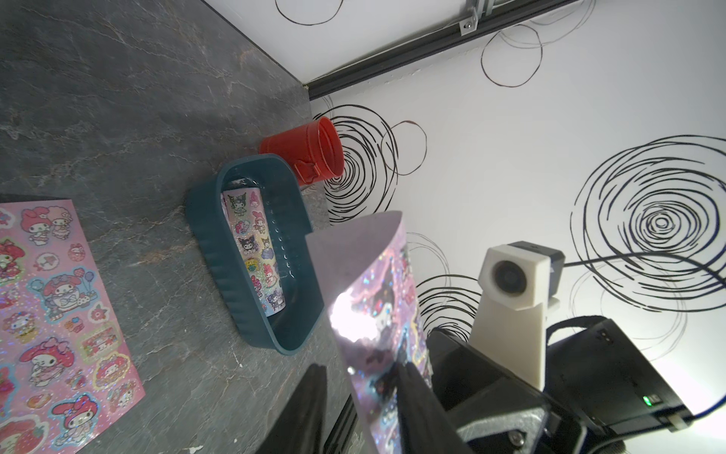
1. Which way, and how far, should the hand shift sideways to be centered on the red cup?
3.1 inches to the left
2. In the gripper's frame of reference, is the red cup up or down from the jaws' axis, and how much?
0.8 inches up
3. How far is the red cup beyond where the jaws currently end, along the gripper axis?
approximately 13.6 inches
